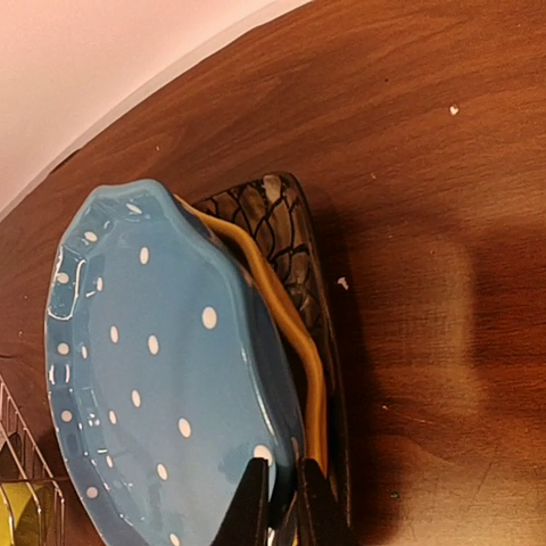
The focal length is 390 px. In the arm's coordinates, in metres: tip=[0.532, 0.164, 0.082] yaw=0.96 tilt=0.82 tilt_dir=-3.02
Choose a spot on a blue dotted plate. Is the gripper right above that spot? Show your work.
Blue dotted plate: at (172, 387)
Where the gripper would land: (285, 477)
Offset right in the image ≈ -0.062 m
Offset up in the image ≈ 0.017 m
Image right, in the arm's axes = (cos(yaw), sin(yaw)) = (cos(0.96), sin(0.96)) = (0.574, 0.819)
Image up, in the arm's axes = (-sin(yaw), cos(yaw)) = (-0.819, 0.574)
Move = offset right · image right + offset up · image up = -0.062 · (0.574, 0.819) + 0.017 · (-0.819, 0.574) = (-0.050, -0.041) m
Target = tip + move = (0.532, 0.164) + (-0.050, -0.041) = (0.482, 0.123) m
Distance to move = √((-0.050)² + (-0.041)²) = 0.065 m
Lined up (within 0.02 m)? 0.065 ≥ 0.02, so no
